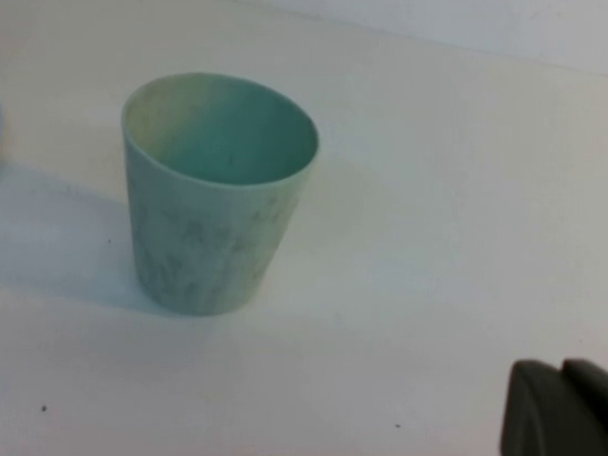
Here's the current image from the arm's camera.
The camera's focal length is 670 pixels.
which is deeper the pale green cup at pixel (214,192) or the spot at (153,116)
The more distant is the spot at (153,116).
